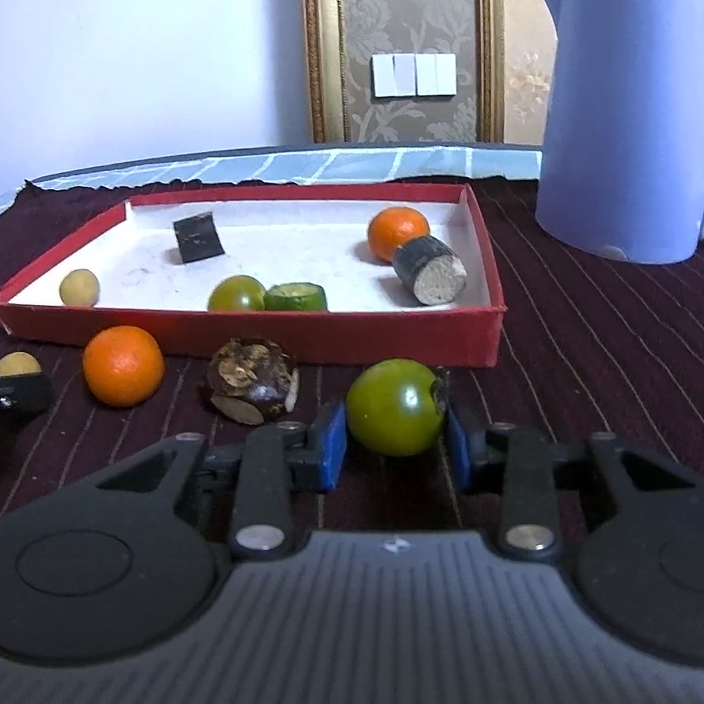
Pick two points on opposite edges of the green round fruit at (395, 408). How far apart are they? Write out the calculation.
Real span: about 3.0 cm
Edge pixels: (394, 359), (397, 457)
Apparent span = sqrt((397 - 394)^2 + (457 - 359)^2) = 98 px
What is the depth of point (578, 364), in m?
0.211
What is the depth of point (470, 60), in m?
0.871
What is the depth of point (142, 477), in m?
0.072
